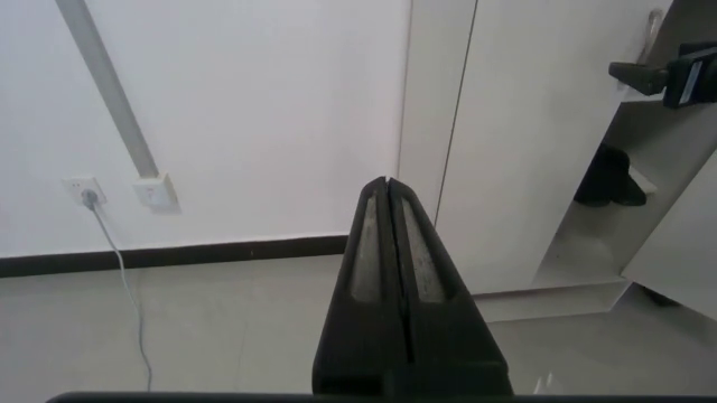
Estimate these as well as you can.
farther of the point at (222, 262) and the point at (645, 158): The point at (222, 262)
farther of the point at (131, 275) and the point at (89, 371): The point at (131, 275)
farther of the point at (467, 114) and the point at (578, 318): The point at (578, 318)
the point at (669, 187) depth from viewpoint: 62.3 cm
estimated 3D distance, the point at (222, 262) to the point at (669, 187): 92.6 cm
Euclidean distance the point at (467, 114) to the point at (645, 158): 46.5 cm
